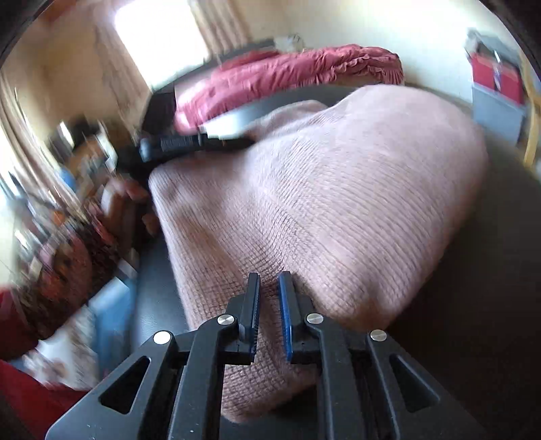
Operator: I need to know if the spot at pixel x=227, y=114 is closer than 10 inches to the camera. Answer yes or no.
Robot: no
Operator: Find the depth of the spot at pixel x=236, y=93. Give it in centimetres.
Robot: about 78.2 centimetres
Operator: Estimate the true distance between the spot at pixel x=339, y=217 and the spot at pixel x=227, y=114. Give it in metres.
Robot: about 0.567 metres
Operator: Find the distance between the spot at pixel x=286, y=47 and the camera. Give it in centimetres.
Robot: about 217.4 centimetres
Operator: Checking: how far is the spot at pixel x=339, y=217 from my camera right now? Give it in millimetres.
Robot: about 106 millimetres
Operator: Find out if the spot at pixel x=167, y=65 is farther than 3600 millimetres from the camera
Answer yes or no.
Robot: no
